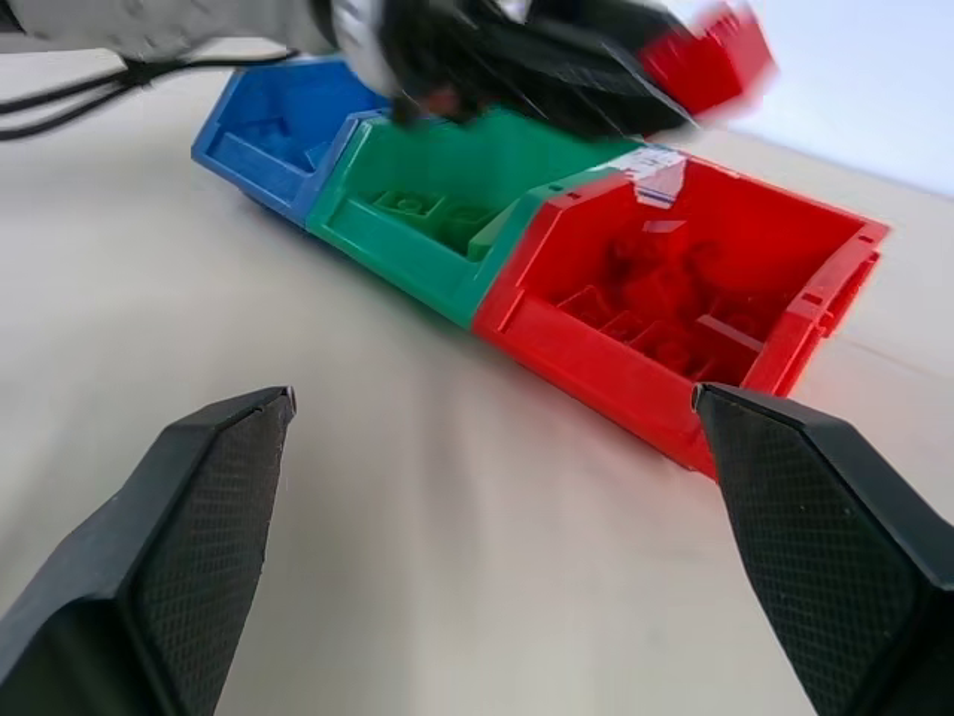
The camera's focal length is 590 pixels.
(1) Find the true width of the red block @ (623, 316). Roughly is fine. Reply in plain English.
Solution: roughly 12 centimetres
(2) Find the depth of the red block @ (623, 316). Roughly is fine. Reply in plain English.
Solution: The red block @ (623, 316) sits about 27 centimetres away.
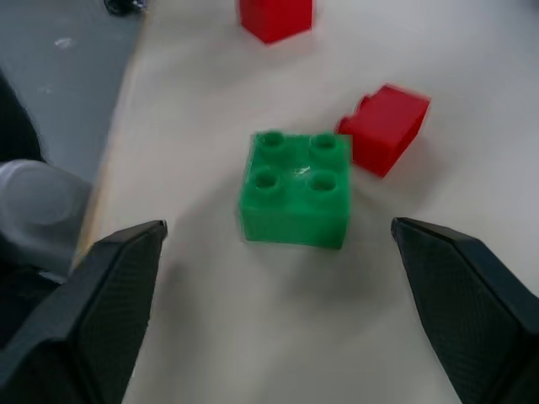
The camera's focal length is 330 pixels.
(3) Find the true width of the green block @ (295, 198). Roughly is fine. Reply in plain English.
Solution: roughly 3 centimetres
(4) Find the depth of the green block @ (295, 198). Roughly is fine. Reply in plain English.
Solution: The green block @ (295, 198) sits about 10 centimetres away.
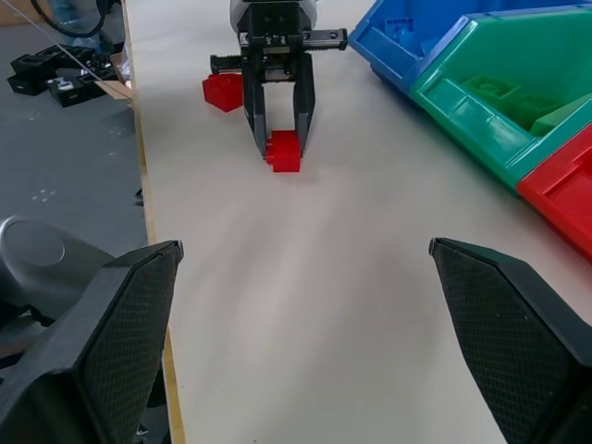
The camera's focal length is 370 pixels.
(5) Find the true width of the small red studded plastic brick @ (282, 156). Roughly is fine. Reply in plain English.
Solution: roughly 2 centimetres
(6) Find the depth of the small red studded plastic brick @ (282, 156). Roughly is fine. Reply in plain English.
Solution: The small red studded plastic brick @ (282, 156) sits about 25 centimetres away.
